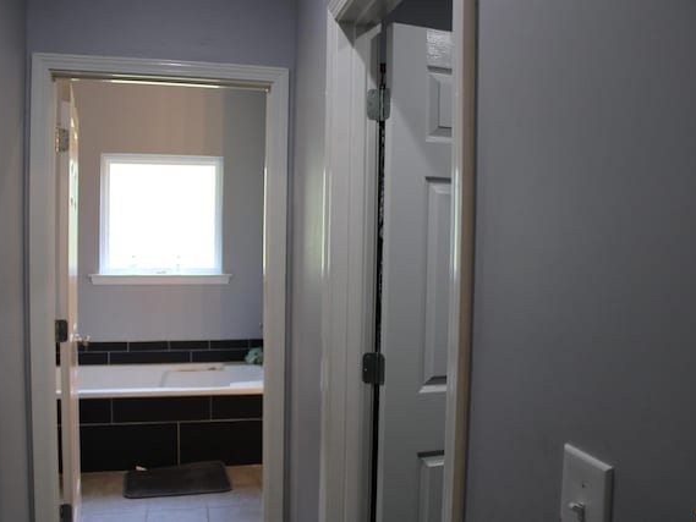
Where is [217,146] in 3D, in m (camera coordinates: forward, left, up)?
(4.85, 1.03, 0.91)

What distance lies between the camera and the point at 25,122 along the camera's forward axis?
2302 mm

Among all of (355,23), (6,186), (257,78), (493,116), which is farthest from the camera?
(257,78)

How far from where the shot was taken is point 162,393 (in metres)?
3.88

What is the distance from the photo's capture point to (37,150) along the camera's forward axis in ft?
7.56

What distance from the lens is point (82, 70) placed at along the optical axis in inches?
91.7

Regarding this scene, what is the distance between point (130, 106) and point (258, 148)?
3.34ft

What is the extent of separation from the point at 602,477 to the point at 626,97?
375mm

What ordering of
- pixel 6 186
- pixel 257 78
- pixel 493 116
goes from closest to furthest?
1. pixel 493 116
2. pixel 6 186
3. pixel 257 78

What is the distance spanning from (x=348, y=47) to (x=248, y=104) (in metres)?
3.32

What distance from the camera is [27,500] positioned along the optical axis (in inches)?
91.3

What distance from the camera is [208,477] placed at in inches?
149

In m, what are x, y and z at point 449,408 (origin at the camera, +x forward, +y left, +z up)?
(0.92, -0.15, -0.22)

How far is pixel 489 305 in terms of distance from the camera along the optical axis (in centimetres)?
84

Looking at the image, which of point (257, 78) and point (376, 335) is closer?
point (376, 335)

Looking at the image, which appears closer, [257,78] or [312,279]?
[312,279]

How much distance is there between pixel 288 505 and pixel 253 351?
7.54ft

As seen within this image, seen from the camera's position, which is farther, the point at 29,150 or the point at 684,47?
the point at 29,150

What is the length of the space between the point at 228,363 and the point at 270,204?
2.63m

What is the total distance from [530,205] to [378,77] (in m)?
1.10

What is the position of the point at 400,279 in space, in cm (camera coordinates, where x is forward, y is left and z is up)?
(173, -15, -5)

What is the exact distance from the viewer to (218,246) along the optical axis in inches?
193

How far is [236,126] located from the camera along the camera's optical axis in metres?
4.87
